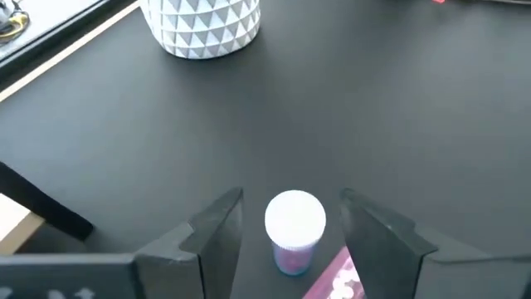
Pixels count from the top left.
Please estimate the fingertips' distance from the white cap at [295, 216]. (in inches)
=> Something like 0.5 in.
